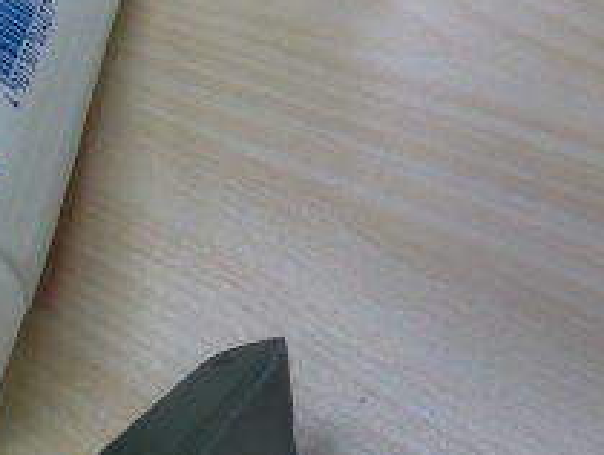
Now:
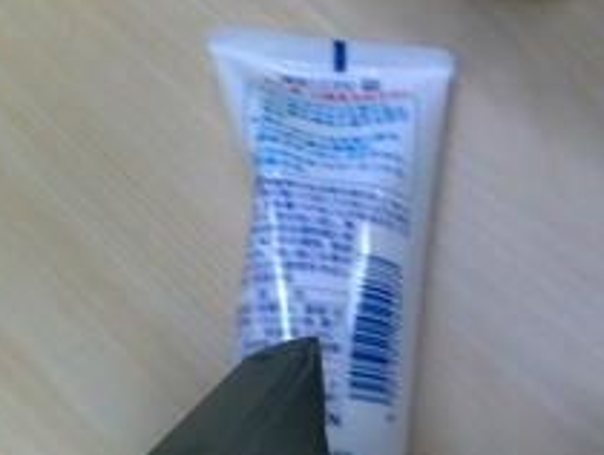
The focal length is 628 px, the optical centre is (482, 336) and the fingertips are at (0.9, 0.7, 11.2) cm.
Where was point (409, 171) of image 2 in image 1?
out of view
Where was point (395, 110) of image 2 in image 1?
out of view
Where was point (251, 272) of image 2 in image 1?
out of view
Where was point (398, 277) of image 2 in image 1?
[45, 6]
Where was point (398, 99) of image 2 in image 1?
out of view
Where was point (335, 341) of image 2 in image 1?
out of view
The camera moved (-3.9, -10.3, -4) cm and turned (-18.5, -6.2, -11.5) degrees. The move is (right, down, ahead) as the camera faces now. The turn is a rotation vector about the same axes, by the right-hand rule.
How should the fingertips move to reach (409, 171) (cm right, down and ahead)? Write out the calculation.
Same point in image 1: out of view, so can't triangulate
Depth by eye ≈ 15.1 cm
Right of the camera = (x - centre x) · depth / focal length = (409 - 482) · 15.1 / 628 = -1.8 cm
Down from the camera = (y - centre y) · depth / focal length = (171 - 336) · 15.1 / 628 = -4.0 cm
Offset = (right, down, depth) - fingertips = (-1.8, -4.0, 15.1) - (0.9, 0.7, 11.2) = (-2.7, -4.7, 3.9) cm
Between the fingers? no
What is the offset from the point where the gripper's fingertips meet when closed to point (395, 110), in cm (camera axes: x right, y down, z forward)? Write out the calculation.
Same point in image 1: out of view, so can't triangulate
Depth by eye ≈ 15.7 cm
Right of the camera = (x - centre x) · depth / focal length = (395 - 482) · 15.7 / 628 = -2.2 cm
Down from the camera = (y - centre y) · depth / focal length = (110 - 336) · 15.7 / 628 = -5.6 cm
Offset = (right, down, depth) - fingertips = (-2.2, -5.6, 15.7) - (0.9, 0.7, 11.2) = (-3.1, -6.3, 4.5) cm
Between the fingers? no
